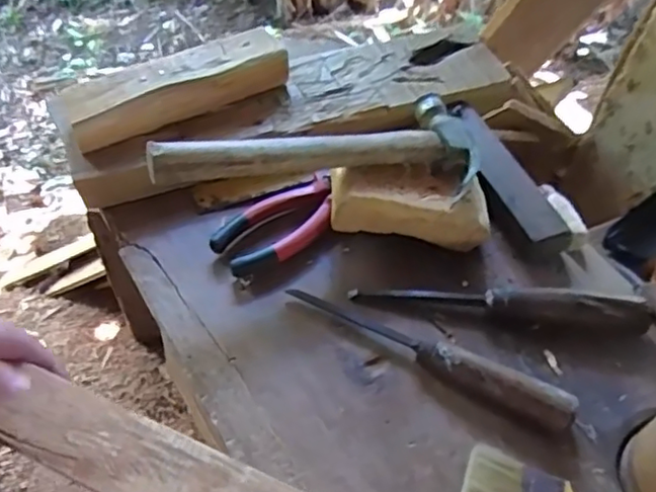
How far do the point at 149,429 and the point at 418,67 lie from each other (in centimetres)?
46.4

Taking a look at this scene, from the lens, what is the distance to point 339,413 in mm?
477

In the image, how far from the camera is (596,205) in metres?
0.880

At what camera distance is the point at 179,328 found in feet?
1.708

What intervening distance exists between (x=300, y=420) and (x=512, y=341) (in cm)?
18.9

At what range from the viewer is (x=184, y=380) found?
1.621 feet

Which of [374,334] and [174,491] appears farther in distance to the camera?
[374,334]

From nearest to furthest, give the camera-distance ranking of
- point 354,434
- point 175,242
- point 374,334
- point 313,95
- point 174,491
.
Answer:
point 174,491 < point 354,434 < point 374,334 < point 175,242 < point 313,95

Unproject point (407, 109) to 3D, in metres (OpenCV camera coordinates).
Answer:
(0.076, -0.132, 0.647)

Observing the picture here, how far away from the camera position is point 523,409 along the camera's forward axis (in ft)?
1.527

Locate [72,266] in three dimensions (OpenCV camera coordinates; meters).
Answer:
(-0.696, 0.057, 1.671)

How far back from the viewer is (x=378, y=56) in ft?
2.323

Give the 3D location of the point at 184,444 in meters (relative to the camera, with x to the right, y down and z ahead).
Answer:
(-0.105, 0.145, 0.443)

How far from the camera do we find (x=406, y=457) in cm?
45.9

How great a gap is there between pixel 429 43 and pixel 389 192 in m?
0.256

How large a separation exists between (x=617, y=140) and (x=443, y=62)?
26.9 centimetres

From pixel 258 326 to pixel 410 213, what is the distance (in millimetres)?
160

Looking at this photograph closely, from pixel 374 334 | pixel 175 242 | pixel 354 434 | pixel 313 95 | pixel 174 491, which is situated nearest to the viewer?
pixel 174 491

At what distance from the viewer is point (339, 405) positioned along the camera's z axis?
1.578ft

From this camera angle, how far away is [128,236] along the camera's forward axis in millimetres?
597

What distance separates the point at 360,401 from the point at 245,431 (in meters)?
0.092

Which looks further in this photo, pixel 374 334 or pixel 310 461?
pixel 374 334
